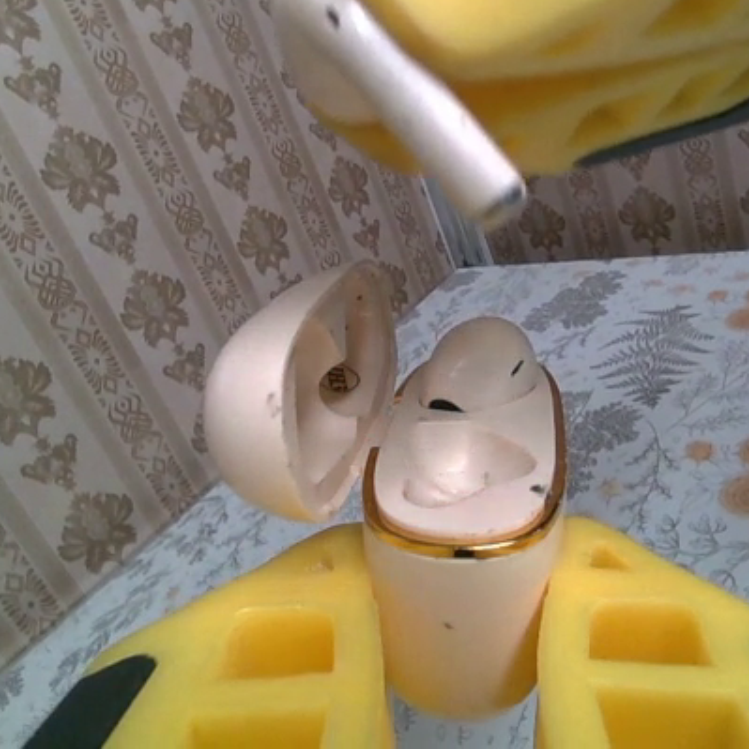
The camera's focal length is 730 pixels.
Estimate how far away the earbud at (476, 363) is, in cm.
9.6
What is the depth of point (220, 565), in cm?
55.0
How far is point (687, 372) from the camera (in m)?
0.576
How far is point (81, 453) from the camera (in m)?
0.607
